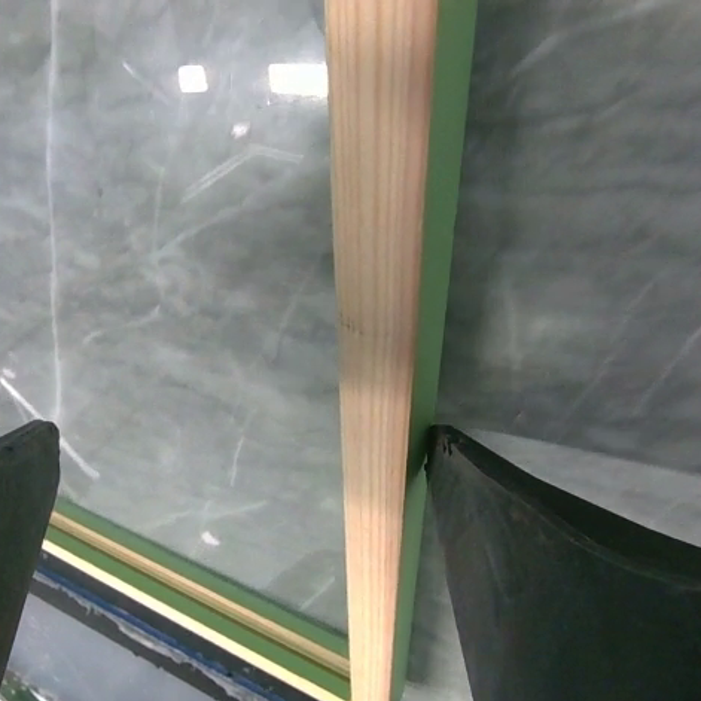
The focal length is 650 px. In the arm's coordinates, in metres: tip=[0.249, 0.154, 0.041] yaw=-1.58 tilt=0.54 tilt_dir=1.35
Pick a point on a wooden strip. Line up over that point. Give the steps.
Wooden strip: pixel (380, 30)
Spot straight below the gripper: (301, 356)
Error right in the picture ≈ 0.018 m
Error up in the picture ≈ 0.087 m
Picture right, in the arm's axes = (cos(yaw), sin(yaw)) = (cos(-1.58), sin(-1.58)) = (-0.009, -1.000)
Picture up, in the arm's axes = (-sin(yaw), cos(yaw)) = (1.000, -0.009)
Move = error right × picture right + error up × picture up = 0.018 × (-0.009, -1.000) + 0.087 × (1.000, -0.009) = (0.087, -0.019) m
Goal = tip + move = (0.249, 0.154) + (0.087, -0.019) = (0.336, 0.135) m
Distance to move = √(0.087² + (-0.019)²) = 0.089 m
Lined up before the move (within 0.02 m)? 0.089 ≥ 0.02, so no
